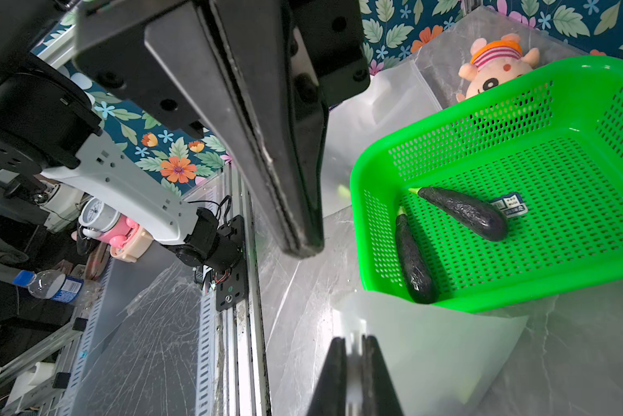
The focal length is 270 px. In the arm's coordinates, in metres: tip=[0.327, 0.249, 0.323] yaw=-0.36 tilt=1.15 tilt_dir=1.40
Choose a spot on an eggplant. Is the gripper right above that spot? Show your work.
Eggplant: pixel (470, 211)
Spot straight below the gripper: (450, 402)
Offset right in the image ≈ 0.075 m
Offset up in the image ≈ 0.204 m
Image right, in the arm's axes = (cos(yaw), sin(yaw)) = (cos(-0.36), sin(-0.36)) = (0.936, -0.352)
Image up, in the arm's axes = (-sin(yaw), cos(yaw)) = (0.352, 0.936)
Move = offset right × image right + offset up × image up = 0.075 × (0.936, -0.352) + 0.204 × (0.352, 0.936) = (0.142, 0.165) m
Target = tip + move = (0.327, 0.249) + (0.142, 0.165) = (0.469, 0.414) m
Distance to move = √(0.142² + 0.165²) = 0.218 m
Lined up (within 0.02 m)? 0.218 ≥ 0.02, so no
